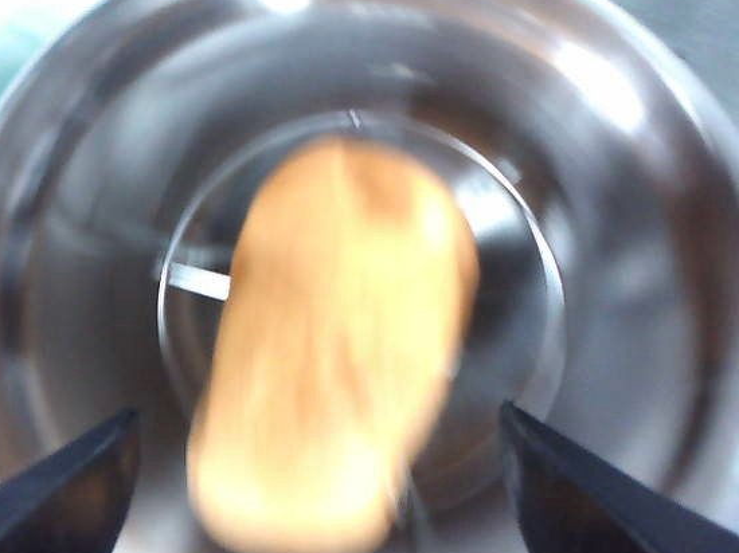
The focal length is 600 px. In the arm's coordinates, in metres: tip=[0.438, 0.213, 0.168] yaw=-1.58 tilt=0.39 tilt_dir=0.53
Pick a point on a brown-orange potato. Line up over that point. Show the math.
Brown-orange potato: pixel (329, 350)
Spot straight below the gripper: (328, 421)
Error right in the image ~ -0.001 m
Error up in the image ~ 0.015 m
Image right, in the arm's axes = (cos(yaw), sin(yaw)) = (cos(-1.58), sin(-1.58)) = (-0.009, -1.000)
Image up, in the arm's axes = (-sin(yaw), cos(yaw)) = (1.000, -0.009)
Move = error right * image right + error up * image up = -0.001 * (-0.009, -1.000) + 0.015 * (1.000, -0.009) = (0.015, 0.001) m
New position = tip + move = (0.438, 0.213) + (0.015, 0.001) = (0.453, 0.214) m
Length of the move = sqrt(0.015**2 + 0.001**2) = 0.015 m
Lined up before moving (within 0.02 m)? 0.015 < 0.02, so yes
